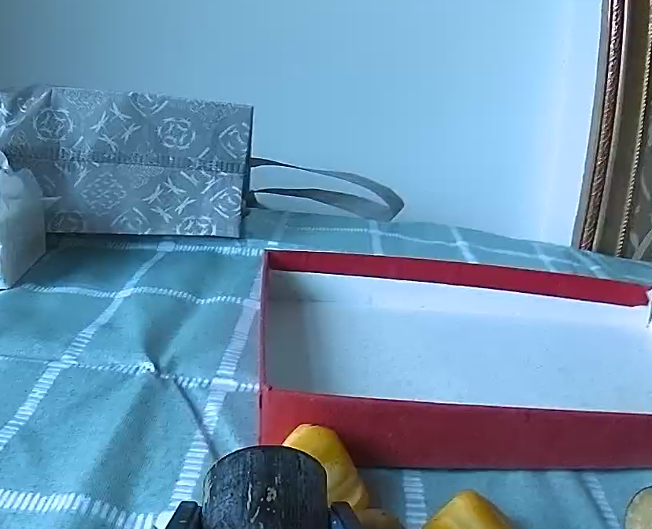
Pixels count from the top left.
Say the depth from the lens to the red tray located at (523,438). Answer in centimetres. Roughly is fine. roughly 23 cm
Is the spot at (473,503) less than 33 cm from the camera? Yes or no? yes
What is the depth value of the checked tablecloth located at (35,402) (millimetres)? roughly 248 mm
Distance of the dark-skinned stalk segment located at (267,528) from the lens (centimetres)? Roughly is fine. roughly 11 cm
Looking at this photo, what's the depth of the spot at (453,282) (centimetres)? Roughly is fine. roughly 41 cm
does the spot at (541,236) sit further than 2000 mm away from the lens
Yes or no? no
